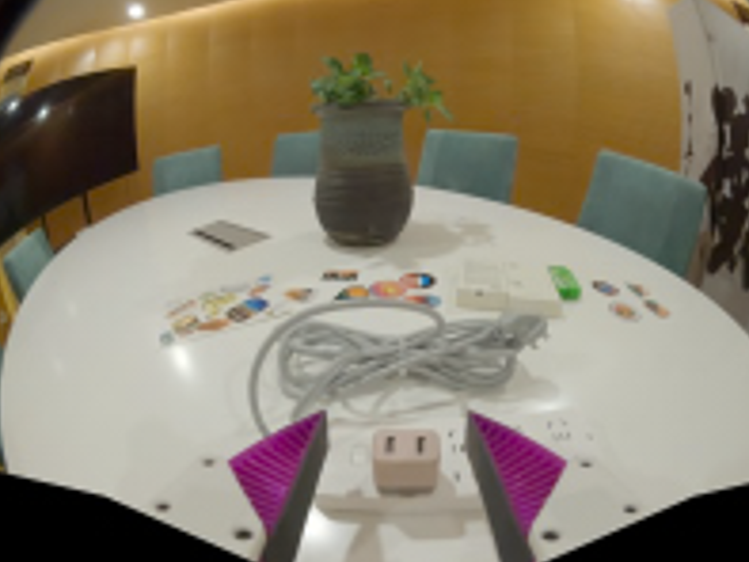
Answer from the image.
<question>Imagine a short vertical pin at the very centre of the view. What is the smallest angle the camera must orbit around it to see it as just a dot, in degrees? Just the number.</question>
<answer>63</answer>
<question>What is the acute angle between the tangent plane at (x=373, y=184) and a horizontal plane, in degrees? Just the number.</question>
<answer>81</answer>
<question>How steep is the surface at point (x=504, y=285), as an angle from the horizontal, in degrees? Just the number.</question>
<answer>3</answer>
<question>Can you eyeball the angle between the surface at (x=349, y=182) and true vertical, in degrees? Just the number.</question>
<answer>11</answer>
